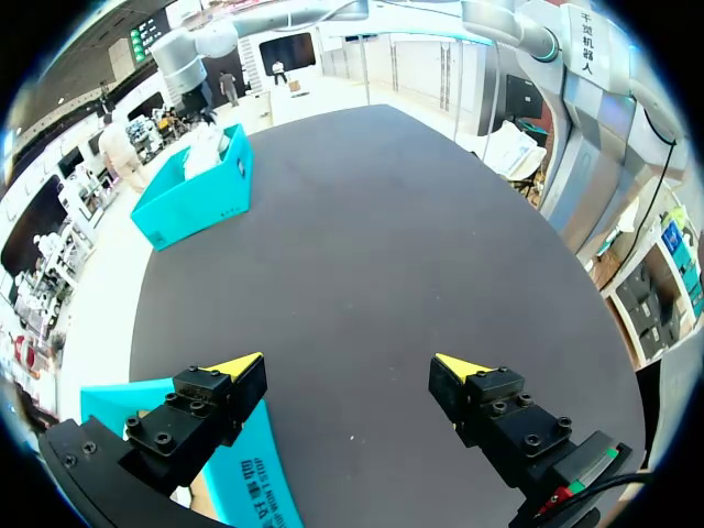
greater camera distance (point x=356, y=254, point x=284, y=422) ... point x=356, y=254
greater camera distance (point x=200, y=193, point x=208, y=317) ... point x=200, y=193
greater camera distance (point x=199, y=120, point x=264, y=272) ... point x=199, y=120
point x=537, y=376 distance from lens ... 23 centimetres
line length point x=200, y=193 to point x=356, y=254 ... 37 centimetres
